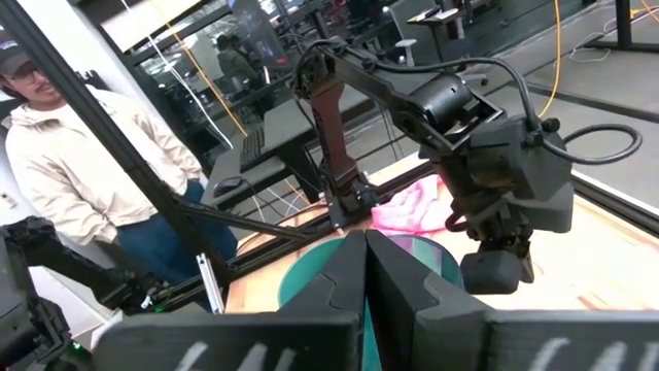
How far back from the lens is the surface at (253, 186)?
Options: 0.6 m | 0.3 m | 0.2 m | 1.2 m
Answer: 1.2 m
How far away from the viewer does the surface at (232, 209) sit?
Options: 0.8 m | 1.8 m | 1.2 m
Answer: 1.2 m
Estimate the distance between the camera and the surface at (233, 189).
Options: 0.8 m | 1.9 m | 3.1 m | 1.2 m
Answer: 1.2 m
which of the surface at (62, 202) and the surface at (351, 254) does the camera see from farther away
Options: the surface at (351, 254) | the surface at (62, 202)
Answer: the surface at (62, 202)
Based on this photo, what's the distance between the surface at (351, 254) and the surface at (605, 105)?
Options: 6.8 m | 2.9 m | 4.4 m
Answer: 2.9 m
